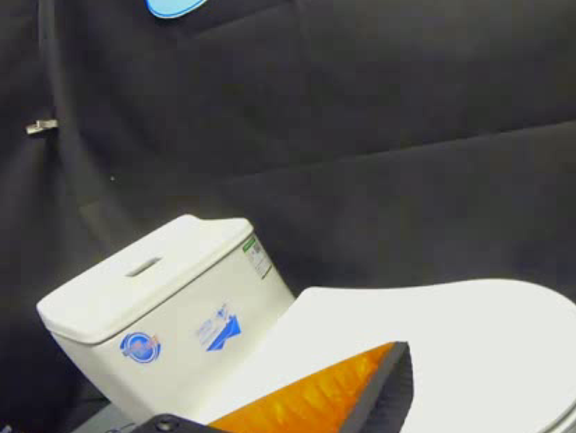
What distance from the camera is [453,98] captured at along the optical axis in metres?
0.79

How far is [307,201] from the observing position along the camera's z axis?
40.93 inches

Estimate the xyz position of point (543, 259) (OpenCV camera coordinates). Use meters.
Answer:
(0.528, 0.116, 0.855)

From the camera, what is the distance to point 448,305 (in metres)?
0.55

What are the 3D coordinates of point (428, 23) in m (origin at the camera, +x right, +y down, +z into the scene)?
(0.236, -0.411, 0.751)

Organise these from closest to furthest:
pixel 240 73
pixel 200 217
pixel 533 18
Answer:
pixel 533 18 < pixel 240 73 < pixel 200 217

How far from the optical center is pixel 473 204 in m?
0.86

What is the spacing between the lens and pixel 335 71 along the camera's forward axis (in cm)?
88.2

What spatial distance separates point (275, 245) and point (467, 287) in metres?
0.64

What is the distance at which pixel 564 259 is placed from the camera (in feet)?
2.74

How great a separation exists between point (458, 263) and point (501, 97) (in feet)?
1.39

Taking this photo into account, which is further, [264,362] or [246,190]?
[246,190]

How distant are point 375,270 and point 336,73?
50.4 cm

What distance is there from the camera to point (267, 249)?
1.16m

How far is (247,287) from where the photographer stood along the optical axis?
2.255 ft

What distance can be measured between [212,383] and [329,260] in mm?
566

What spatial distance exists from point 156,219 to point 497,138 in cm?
95.8

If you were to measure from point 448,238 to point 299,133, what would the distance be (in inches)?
16.07

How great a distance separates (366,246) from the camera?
102.3 cm

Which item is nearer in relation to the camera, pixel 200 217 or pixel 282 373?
pixel 282 373

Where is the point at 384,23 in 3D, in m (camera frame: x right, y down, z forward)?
(0.158, -0.419, 0.793)

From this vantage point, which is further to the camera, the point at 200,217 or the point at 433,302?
the point at 200,217

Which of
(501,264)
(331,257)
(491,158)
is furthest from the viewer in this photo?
(331,257)
